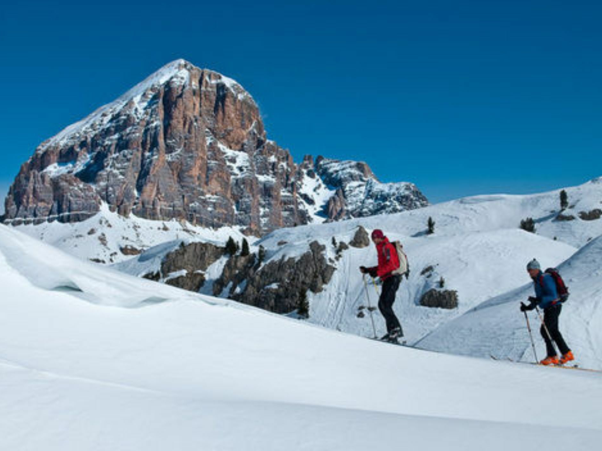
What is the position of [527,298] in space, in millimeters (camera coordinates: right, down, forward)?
(11672, 3746, 25708)

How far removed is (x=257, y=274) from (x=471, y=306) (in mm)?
26515

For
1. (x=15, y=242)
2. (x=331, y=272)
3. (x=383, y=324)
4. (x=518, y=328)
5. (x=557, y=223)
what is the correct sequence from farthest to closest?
(x=557, y=223), (x=331, y=272), (x=383, y=324), (x=518, y=328), (x=15, y=242)

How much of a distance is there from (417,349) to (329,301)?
1827 inches

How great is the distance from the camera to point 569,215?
7721 cm

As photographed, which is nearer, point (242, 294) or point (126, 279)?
point (126, 279)

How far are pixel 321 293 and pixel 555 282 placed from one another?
4568 centimetres

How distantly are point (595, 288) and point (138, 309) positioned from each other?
68.9ft

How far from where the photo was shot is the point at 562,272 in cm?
2910

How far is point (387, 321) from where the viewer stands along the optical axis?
10.1 m

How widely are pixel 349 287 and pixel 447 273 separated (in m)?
10.6

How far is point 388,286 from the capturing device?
394 inches

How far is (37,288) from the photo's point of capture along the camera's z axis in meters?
5.63

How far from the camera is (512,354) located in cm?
1896

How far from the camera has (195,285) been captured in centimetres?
7352

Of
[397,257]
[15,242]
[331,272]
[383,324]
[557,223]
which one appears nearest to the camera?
[15,242]

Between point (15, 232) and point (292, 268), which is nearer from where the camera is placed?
point (15, 232)

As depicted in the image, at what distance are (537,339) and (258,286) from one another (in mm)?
43910

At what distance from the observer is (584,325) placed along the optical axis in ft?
60.1

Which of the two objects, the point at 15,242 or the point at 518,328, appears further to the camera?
the point at 518,328

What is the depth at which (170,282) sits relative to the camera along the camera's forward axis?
7482cm

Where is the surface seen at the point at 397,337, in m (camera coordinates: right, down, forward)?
(1.87, 2.17, 9.67)

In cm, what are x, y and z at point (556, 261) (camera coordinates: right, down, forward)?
(2732, 382, 5327)
